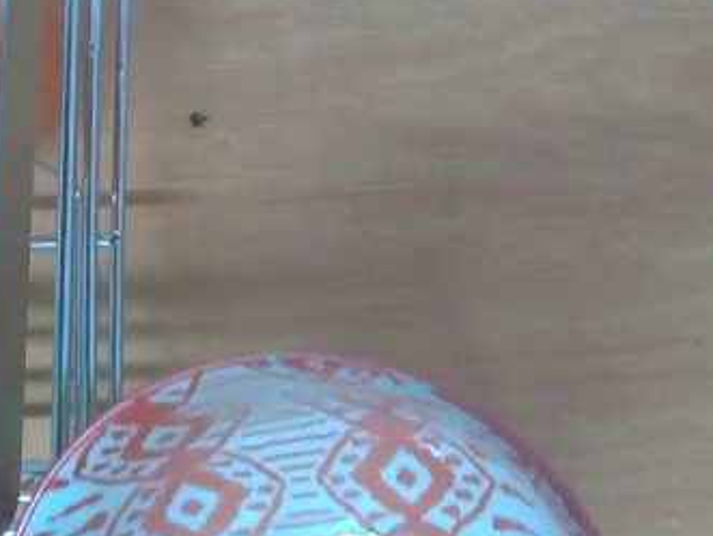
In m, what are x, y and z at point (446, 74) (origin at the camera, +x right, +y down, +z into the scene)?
(0.029, -0.061, 0.268)

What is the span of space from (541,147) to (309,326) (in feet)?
0.296

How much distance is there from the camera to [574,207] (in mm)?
254

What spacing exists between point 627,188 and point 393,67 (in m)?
0.083

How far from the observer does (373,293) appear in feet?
0.854

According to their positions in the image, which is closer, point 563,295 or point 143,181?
point 563,295

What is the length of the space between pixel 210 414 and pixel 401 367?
0.108 m

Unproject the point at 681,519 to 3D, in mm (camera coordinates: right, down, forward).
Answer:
(94, 73, 235)

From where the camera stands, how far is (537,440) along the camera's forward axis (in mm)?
245

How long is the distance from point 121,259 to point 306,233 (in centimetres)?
5.8

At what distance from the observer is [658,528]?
0.772 ft

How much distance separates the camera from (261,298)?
26.6 centimetres

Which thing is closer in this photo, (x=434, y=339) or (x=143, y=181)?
(x=434, y=339)

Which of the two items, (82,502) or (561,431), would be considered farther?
(561,431)

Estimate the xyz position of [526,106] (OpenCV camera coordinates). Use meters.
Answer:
(0.053, -0.050, 0.262)

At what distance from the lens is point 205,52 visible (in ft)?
0.925

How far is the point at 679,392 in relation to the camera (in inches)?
9.47

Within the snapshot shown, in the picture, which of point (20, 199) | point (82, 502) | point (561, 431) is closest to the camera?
point (82, 502)

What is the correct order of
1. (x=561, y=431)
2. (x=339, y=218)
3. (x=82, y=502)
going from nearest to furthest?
(x=82, y=502) < (x=561, y=431) < (x=339, y=218)

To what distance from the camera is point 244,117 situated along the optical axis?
0.276m

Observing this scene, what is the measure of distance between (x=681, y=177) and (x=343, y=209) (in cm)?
10.5

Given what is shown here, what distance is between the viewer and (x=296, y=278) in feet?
0.870

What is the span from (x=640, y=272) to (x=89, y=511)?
0.169 meters
